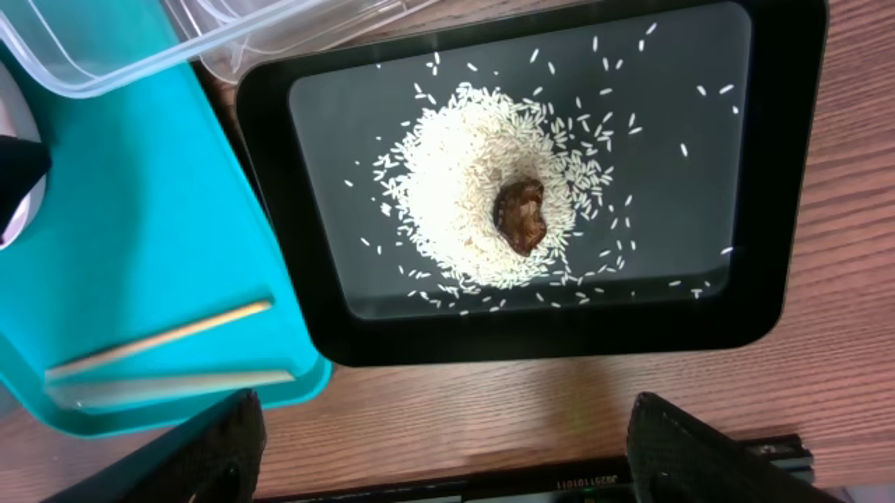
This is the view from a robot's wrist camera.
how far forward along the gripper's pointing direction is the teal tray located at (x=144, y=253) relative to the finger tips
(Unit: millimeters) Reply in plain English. Estimated 224 millimeters.
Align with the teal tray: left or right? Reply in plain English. Easy: left.
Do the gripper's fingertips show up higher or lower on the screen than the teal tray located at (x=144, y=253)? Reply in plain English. The gripper's fingertips are lower in the image.
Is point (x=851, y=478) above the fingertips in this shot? No.
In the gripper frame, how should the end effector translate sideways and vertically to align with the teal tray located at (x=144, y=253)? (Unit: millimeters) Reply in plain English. It's 220 millimeters to the left and 68 millimeters down.
